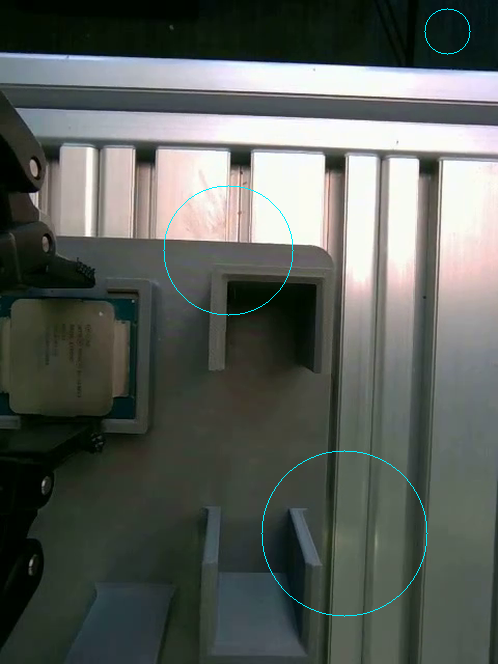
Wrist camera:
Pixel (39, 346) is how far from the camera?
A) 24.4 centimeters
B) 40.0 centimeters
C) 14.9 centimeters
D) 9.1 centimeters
C) 14.9 centimeters
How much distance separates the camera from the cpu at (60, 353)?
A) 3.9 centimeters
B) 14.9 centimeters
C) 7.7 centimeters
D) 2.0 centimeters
B) 14.9 centimeters
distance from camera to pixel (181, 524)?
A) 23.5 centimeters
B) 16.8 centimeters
B) 16.8 centimeters
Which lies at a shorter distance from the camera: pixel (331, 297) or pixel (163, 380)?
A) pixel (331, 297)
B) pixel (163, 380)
A) pixel (331, 297)
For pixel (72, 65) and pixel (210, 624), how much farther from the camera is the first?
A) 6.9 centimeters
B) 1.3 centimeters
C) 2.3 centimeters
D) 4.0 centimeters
D) 4.0 centimeters
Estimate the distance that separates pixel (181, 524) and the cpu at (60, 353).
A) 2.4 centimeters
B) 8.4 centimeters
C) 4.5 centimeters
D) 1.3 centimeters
B) 8.4 centimeters
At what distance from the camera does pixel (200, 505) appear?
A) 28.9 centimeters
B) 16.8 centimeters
B) 16.8 centimeters
